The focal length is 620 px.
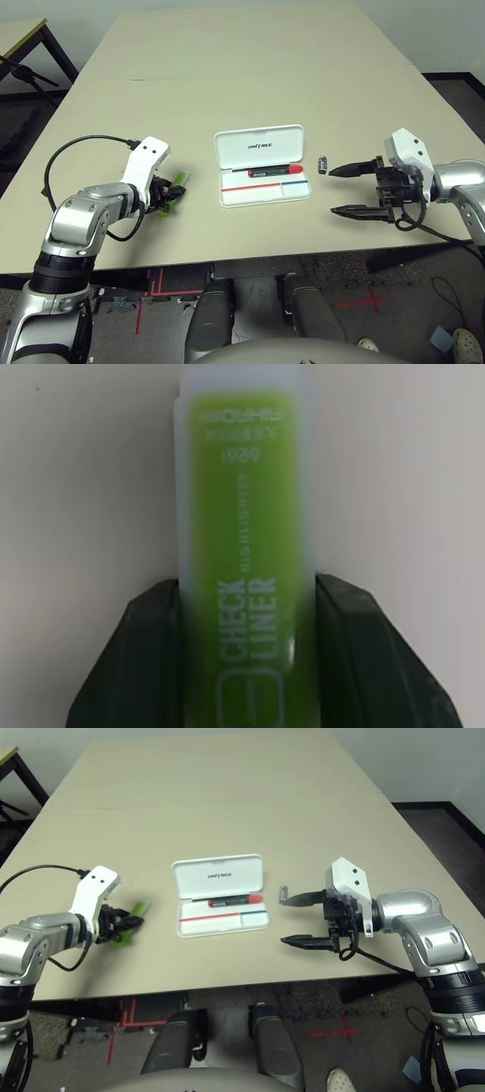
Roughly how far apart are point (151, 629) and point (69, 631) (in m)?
0.03

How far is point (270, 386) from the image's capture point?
0.11m

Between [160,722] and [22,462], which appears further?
[22,462]

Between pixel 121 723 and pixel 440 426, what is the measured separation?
0.09 meters

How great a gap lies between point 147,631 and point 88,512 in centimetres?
3.9

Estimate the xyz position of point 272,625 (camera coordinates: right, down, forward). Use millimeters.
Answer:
(5, 14, 105)

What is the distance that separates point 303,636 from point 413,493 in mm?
43

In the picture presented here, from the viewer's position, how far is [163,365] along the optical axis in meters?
0.13

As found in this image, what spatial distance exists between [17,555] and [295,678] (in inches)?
2.36

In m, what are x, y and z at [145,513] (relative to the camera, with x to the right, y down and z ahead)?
(-0.020, -0.006, 0.124)

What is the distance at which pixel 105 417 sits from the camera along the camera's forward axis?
126 mm

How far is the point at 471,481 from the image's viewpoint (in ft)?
0.43

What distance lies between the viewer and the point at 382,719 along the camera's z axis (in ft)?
0.26

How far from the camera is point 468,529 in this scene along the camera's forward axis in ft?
0.43

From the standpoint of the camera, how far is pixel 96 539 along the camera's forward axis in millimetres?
123

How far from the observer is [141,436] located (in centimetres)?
12.6

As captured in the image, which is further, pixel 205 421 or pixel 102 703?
pixel 205 421

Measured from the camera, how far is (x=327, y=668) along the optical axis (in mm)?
101

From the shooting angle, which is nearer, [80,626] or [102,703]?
[102,703]

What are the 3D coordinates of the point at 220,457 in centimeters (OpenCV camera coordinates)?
(-0.4, -1.5, 10.8)
